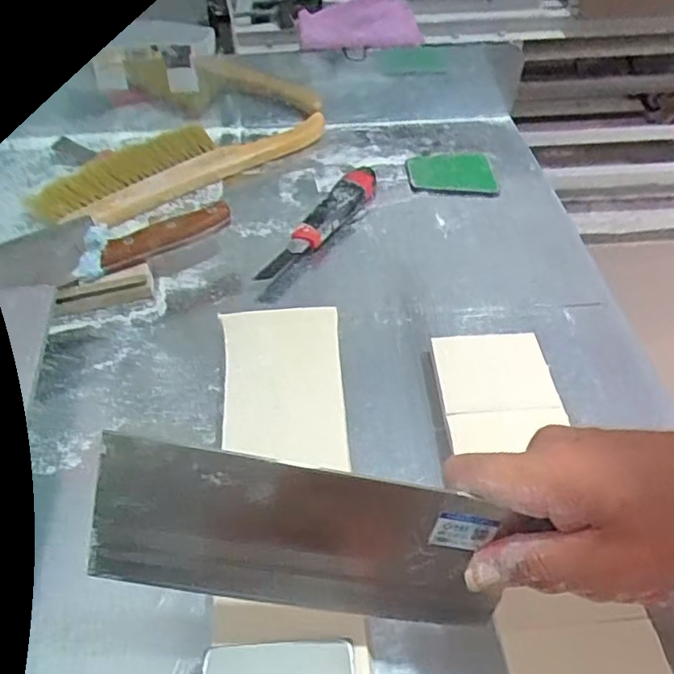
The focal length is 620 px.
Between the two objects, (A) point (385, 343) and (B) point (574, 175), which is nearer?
(A) point (385, 343)

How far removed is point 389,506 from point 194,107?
63.2 centimetres

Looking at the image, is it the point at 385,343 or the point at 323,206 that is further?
the point at 323,206

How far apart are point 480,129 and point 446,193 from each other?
164 millimetres

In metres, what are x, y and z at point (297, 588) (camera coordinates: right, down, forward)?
(-0.020, 0.128, 0.315)

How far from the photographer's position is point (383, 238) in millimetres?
644

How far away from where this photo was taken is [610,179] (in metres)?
2.06

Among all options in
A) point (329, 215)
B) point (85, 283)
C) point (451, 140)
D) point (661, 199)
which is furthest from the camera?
point (661, 199)

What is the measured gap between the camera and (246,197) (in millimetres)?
690

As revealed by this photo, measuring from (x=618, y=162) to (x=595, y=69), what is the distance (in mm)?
353

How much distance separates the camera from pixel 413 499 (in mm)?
288

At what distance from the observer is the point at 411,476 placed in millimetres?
460

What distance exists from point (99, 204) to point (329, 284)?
259 mm

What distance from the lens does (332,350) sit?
1.712ft

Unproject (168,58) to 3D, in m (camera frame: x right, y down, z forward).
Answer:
(-0.190, -0.313, 0.698)

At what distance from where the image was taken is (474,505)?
0.954 feet

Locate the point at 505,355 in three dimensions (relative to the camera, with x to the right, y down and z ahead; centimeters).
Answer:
(13.8, 1.5, 50.9)

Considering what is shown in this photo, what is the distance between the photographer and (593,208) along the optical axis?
7.155 ft

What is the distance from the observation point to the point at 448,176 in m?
0.72

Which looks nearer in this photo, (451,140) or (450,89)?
(451,140)

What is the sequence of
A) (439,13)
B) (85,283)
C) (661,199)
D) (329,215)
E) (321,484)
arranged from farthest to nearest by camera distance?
(661,199) > (439,13) > (329,215) > (85,283) > (321,484)

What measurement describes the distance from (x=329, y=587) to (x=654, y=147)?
2080 millimetres

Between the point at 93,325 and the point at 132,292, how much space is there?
45 millimetres
